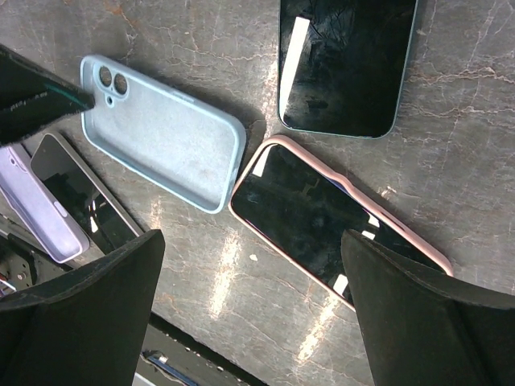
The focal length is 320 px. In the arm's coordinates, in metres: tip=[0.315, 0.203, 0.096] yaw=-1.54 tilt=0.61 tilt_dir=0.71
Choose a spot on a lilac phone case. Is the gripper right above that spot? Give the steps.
Lilac phone case: at (54, 228)
Going straight down, the gripper lands at: (297, 185)
Error right in the picture ≈ -0.293 m
Error up in the picture ≈ -0.102 m
Picture right, in the arm's axes = (cos(yaw), sin(yaw)) = (cos(-1.54), sin(-1.54)) = (0.031, -1.000)
Picture up, in the arm's axes = (-sin(yaw), cos(yaw)) = (1.000, 0.031)
Move = error right · picture right + error up · picture up = -0.293 · (0.031, -1.000) + (-0.102) · (1.000, 0.031) = (-0.111, 0.290) m
Target = tip + move = (0.315, 0.203) + (-0.111, 0.290) = (0.204, 0.493) m
Distance to move = √((-0.111)² + 0.290²) = 0.311 m
Lined up (within 0.02 m)? 0.311 ≥ 0.02, so no
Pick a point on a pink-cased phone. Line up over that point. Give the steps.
Pink-cased phone: at (368, 205)
Going straight down, the gripper lands at: (297, 185)
Error right in the picture ≈ 0.047 m
Error up in the picture ≈ -0.006 m
Picture right, in the arm's axes = (cos(yaw), sin(yaw)) = (cos(-1.54), sin(-1.54)) = (0.031, -1.000)
Picture up, in the arm's axes = (-sin(yaw), cos(yaw)) = (1.000, 0.031)
Move = error right · picture right + error up · picture up = 0.047 · (0.031, -1.000) + (-0.006) · (1.000, 0.031) = (-0.005, -0.047) m
Target = tip + move = (0.315, 0.203) + (-0.005, -0.047) = (0.310, 0.156) m
Distance to move = √((-0.005)² + (-0.047)²) = 0.047 m
Lined up to begin with (within 0.02 m)? 0.047 ≥ 0.02, so no
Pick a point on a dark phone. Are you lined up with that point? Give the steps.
Dark phone: at (301, 211)
Going straight down, the gripper lands at: (297, 185)
Error right in the picture ≈ 0.003 m
Error up in the picture ≈ -0.018 m
Picture right, in the arm's axes = (cos(yaw), sin(yaw)) = (cos(-1.54), sin(-1.54)) = (0.031, -1.000)
Picture up, in the arm's axes = (-sin(yaw), cos(yaw)) = (1.000, 0.031)
Move = error right · picture right + error up · picture up = 0.003 · (0.031, -1.000) + (-0.018) · (1.000, 0.031) = (-0.018, -0.004) m
Target = tip + move = (0.315, 0.203) + (-0.018, -0.004) = (0.297, 0.199) m
Distance to move = √((-0.018)² + (-0.004)²) = 0.018 m
Lined up (within 0.02 m)? 0.018 < 0.02, so yes
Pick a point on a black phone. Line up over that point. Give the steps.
Black phone: at (344, 48)
Going straight down, the gripper lands at: (297, 185)
Error right in the picture ≈ 0.023 m
Error up in the picture ≈ 0.083 m
Picture right, in the arm's axes = (cos(yaw), sin(yaw)) = (cos(-1.54), sin(-1.54)) = (0.031, -1.000)
Picture up, in the arm's axes = (-sin(yaw), cos(yaw)) = (1.000, 0.031)
Move = error right · picture right + error up · picture up = 0.023 · (0.031, -1.000) + 0.083 · (1.000, 0.031) = (0.084, -0.020) m
Target = tip + move = (0.315, 0.203) + (0.084, -0.020) = (0.399, 0.183) m
Distance to move = √(0.084² + (-0.020)²) = 0.086 m
Lined up to begin with (within 0.02 m)? 0.086 ≥ 0.02, so no
